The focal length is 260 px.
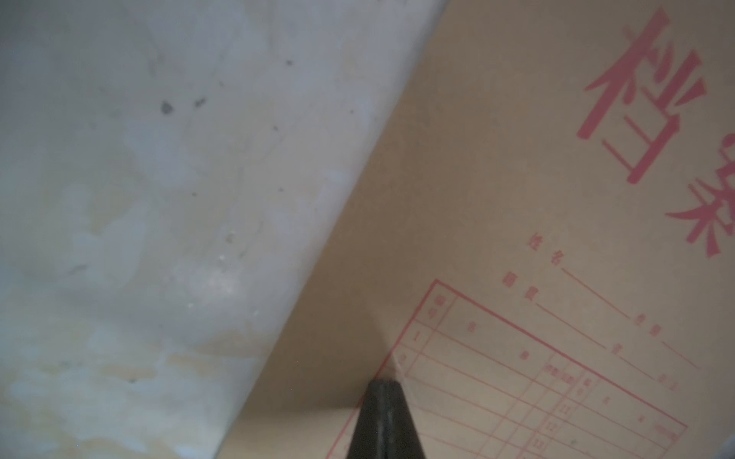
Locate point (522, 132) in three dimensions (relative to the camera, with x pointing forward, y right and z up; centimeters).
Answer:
(7.8, 4.4, 3.2)

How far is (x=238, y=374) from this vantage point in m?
0.082

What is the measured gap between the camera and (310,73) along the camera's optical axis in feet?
0.213

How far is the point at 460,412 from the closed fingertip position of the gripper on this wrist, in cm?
3.8

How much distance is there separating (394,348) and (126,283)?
0.081m

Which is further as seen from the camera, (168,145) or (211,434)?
(211,434)

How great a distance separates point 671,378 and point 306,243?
0.611ft

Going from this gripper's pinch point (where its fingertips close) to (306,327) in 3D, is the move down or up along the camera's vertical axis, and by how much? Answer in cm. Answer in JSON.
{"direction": "up", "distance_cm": 2.5}

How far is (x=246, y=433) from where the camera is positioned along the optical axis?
89 mm

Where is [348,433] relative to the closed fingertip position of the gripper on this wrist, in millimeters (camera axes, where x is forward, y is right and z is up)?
(1, -11, -16)

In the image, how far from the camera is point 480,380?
10.2 centimetres

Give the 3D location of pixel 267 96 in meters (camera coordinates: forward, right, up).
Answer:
(0.064, -0.028, 0.035)

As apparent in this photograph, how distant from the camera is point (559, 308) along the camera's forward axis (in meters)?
0.099

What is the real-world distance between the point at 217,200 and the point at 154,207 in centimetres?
1.5

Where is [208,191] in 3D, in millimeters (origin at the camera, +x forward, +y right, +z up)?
(67, -44, 13)

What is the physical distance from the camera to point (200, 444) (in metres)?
0.087

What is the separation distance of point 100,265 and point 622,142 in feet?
0.521

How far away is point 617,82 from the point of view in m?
0.079

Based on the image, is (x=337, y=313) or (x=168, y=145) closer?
(x=168, y=145)

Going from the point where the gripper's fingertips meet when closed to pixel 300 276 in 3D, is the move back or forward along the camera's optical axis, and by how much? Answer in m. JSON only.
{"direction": "back", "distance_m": 0.017}

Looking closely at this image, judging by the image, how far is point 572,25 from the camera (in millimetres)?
72

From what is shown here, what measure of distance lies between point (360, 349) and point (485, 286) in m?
0.048

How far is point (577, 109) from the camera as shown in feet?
0.259

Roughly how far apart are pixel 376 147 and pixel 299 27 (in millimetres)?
32
